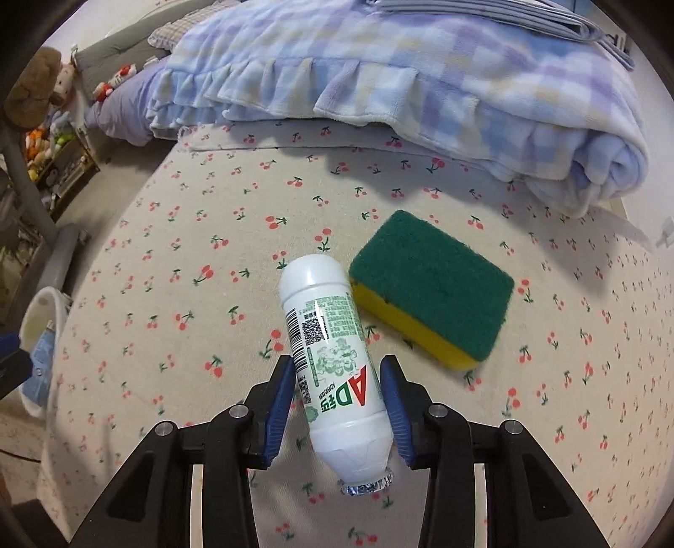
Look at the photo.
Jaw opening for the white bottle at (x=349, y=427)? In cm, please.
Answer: Approximately 3.3 cm.
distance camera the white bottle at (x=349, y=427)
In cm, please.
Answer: Approximately 9.2 cm.
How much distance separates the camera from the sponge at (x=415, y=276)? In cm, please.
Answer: Approximately 13.1 cm.
